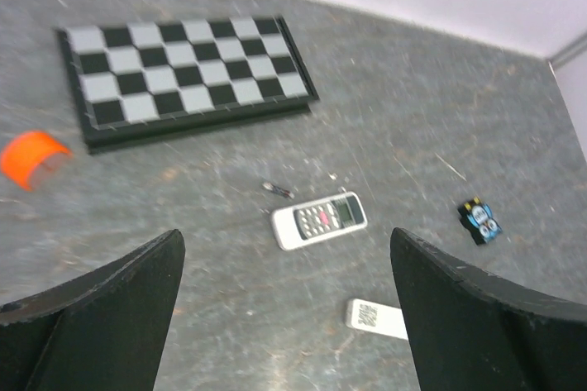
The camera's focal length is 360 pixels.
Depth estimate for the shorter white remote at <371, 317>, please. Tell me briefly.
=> About 45.5 cm from the camera.
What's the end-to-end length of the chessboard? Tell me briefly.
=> Estimated 31.1 cm.
